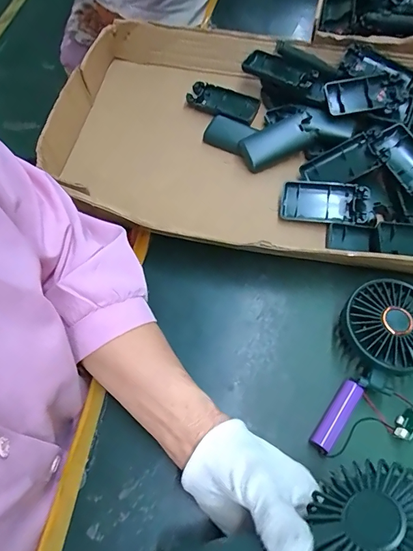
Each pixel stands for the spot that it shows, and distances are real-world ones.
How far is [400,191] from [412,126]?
102 mm

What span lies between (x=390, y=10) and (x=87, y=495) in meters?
0.636

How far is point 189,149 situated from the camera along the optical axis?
1.703 feet

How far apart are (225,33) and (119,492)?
556mm

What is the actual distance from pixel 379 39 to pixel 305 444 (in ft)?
1.612

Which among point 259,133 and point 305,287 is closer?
point 305,287

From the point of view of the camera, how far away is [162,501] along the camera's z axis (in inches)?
13.00

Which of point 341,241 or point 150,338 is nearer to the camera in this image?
point 150,338

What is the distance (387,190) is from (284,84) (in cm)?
18.4

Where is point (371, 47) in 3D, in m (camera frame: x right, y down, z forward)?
(0.209, -0.290, 0.504)

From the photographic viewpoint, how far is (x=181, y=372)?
0.330 m

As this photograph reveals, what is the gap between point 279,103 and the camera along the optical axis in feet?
1.685

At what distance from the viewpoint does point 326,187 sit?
1.469ft

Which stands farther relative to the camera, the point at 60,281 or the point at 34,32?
the point at 34,32

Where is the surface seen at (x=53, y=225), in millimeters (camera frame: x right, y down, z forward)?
(-125, -41, 326)

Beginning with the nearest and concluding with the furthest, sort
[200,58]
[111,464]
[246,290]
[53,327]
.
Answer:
[53,327], [111,464], [246,290], [200,58]

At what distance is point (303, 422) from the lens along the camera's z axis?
35.5 cm

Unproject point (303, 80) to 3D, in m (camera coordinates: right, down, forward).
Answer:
(0.121, -0.243, 0.496)

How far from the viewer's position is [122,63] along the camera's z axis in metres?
0.561

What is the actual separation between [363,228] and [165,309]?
23.0 cm

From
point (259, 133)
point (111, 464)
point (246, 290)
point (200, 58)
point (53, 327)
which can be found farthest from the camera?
point (200, 58)

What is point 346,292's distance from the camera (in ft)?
1.349

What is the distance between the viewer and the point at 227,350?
390mm
